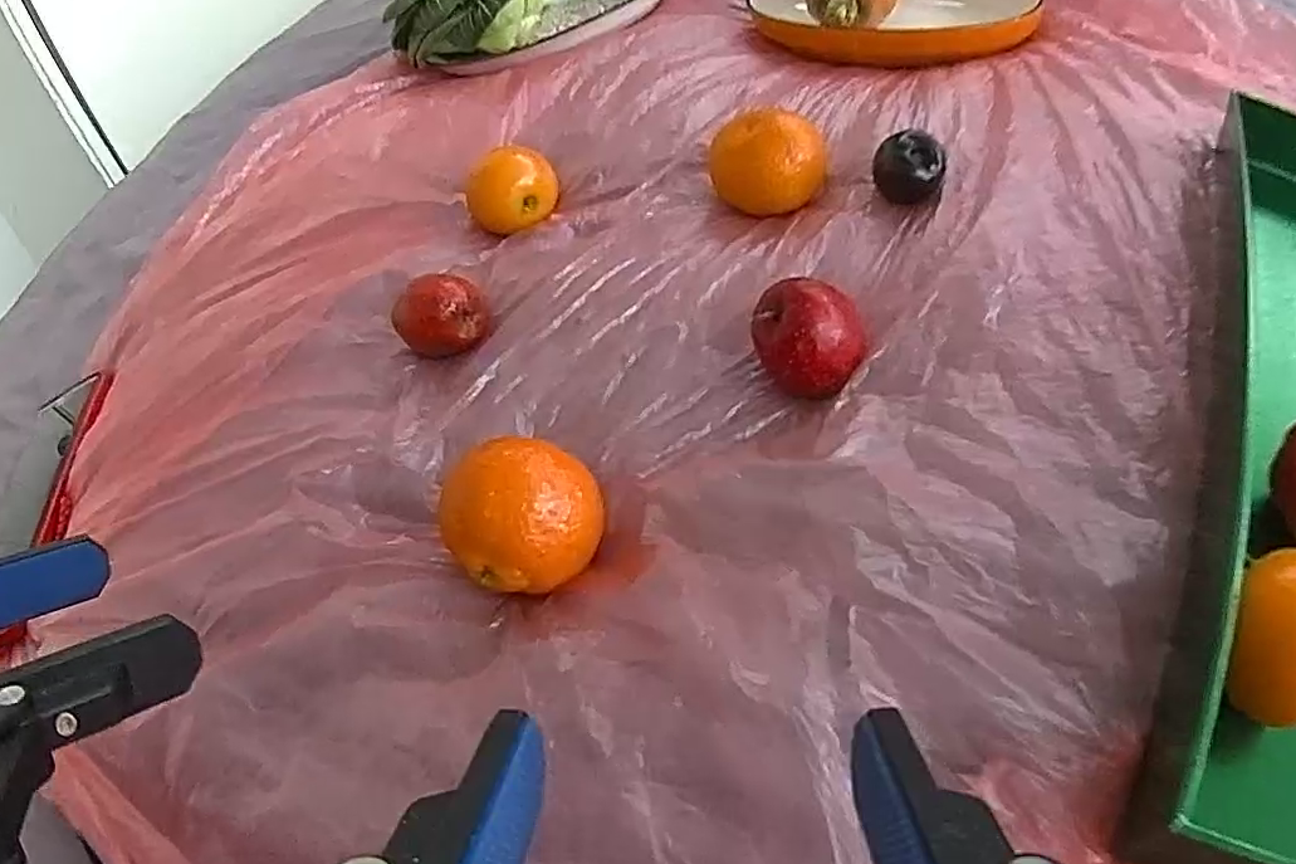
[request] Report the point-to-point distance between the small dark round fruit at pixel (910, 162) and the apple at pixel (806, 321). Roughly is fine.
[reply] Approx. 9 cm
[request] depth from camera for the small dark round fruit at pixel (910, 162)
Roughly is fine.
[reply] Approx. 24 cm
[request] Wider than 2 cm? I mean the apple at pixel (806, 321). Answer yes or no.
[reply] Yes
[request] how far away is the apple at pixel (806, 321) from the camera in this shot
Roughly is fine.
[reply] Approx. 21 cm
